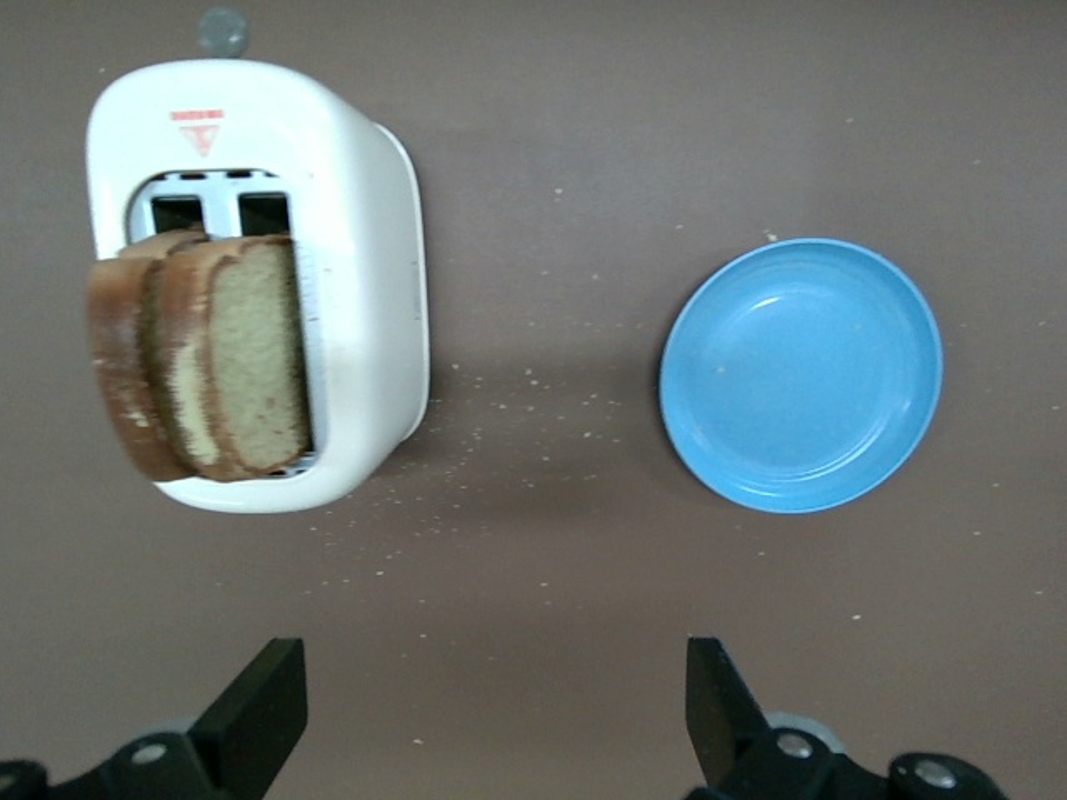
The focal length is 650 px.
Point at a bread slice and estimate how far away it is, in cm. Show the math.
Location: (227, 324)
Edges: (220, 241), (241, 478)
Span in pixels = sqrt((241 - 220)^2 + (478 - 241)^2) = 238 px
Physical span ≈ 9.9 cm
Depth = focal length * physical span / span in pixels = 650 * 9.9 / 238 = 27.0 cm
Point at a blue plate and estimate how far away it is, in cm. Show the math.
Location: (802, 367)
Edges: (661, 375), (941, 375)
Span in pixels = 941 - 661 = 280 px
Physical span ≈ 19.8 cm
Depth = focal length * physical span / span in pixels = 650 * 19.8 / 280 = 46.0 cm
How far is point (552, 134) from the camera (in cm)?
44.5
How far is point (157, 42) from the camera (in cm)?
43.3
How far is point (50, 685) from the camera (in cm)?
53.7
